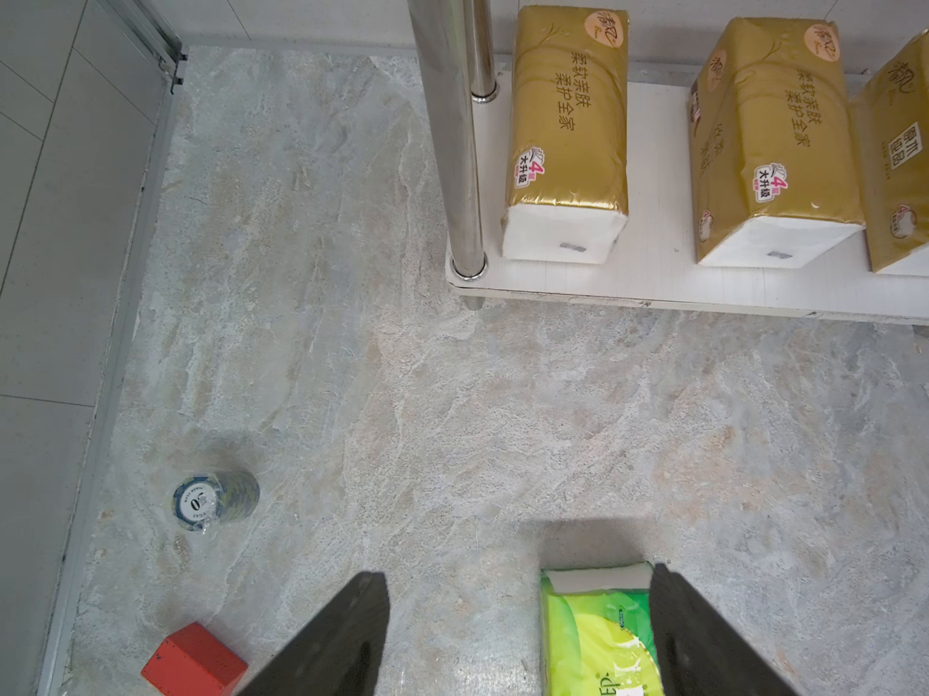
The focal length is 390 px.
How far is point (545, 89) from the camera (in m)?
0.257
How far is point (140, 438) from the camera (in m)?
0.338
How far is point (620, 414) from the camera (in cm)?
36.0
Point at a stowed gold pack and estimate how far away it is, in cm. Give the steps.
Pixel: (565, 218)
Opposite edges: (512, 131), (625, 137)
Size in pixels = √((625 − 512)² + (137 − 131)²) = 113 px
Actual size ≈ 7.5 cm
Distance = focal length × actual size / size in pixels = 390 × 7.5 / 113 = 25.9 cm
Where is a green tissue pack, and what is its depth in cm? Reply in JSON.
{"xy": [600, 651], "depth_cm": 26.4}
